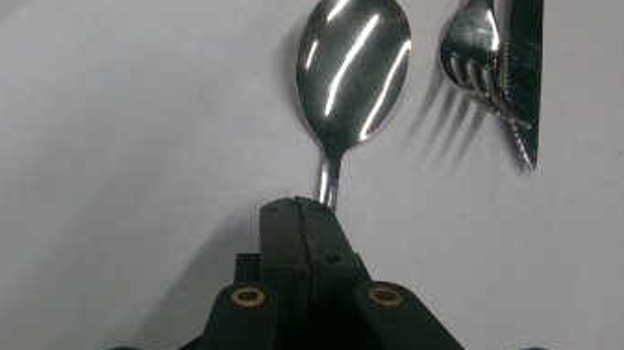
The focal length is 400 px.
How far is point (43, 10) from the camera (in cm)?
13.0
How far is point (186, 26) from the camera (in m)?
0.14
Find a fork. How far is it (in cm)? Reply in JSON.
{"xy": [469, 50], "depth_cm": 14.5}
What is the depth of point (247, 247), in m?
0.11
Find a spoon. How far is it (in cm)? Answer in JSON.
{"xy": [354, 43], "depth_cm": 12.0}
